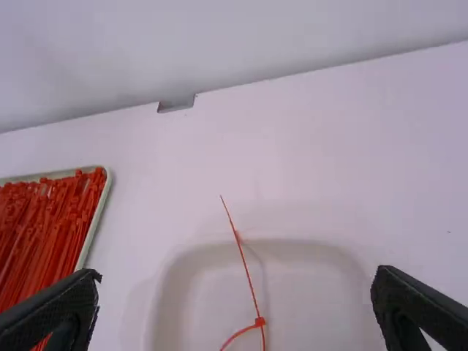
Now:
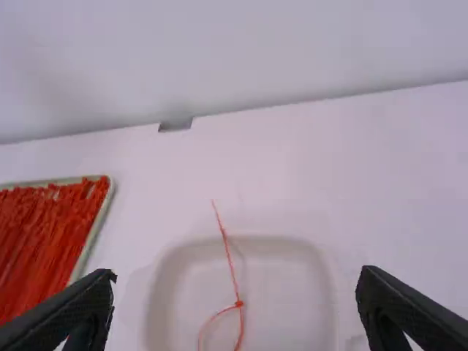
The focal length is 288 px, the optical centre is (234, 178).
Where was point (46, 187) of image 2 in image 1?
[38, 182]
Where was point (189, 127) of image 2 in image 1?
[192, 105]
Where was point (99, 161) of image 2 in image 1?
[95, 150]
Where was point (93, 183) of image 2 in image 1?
[88, 176]
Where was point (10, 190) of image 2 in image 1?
[1, 186]
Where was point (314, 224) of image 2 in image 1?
[346, 220]
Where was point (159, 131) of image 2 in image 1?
[159, 111]
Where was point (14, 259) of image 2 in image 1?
[7, 266]
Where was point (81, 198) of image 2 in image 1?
[75, 194]
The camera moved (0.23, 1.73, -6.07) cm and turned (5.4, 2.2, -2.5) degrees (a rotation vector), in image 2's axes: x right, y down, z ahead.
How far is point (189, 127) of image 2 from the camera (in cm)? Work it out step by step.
Match in image 1: (192, 105)
Lens distortion: small
With the camera's turn undone = (192, 105) rotated by (-5.4, -2.2, 2.5) degrees = (184, 131)
Parallax in x = 184 − 189 = -5 px, too small to triangulate
Estimated depth ≈ 52.5 cm
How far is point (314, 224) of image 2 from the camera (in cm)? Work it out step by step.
Match in image 1: (346, 220)
Lens distortion: small
With the camera's turn undone = (346, 220) rotated by (-5.4, -2.2, 2.5) degrees = (333, 252)
Parallax in y = 252 − 224 = 28 px
Pixels from centre = 252 − 178 = 74 px
Depth = (focal length × move down − pixels from centre × move ahead) / parallax = (288 × 1.73 − 74 × (-6.07)) / 28 = (498.24 − (-449.18)) / 28 = 947.42 / 28 = 33.8 cm
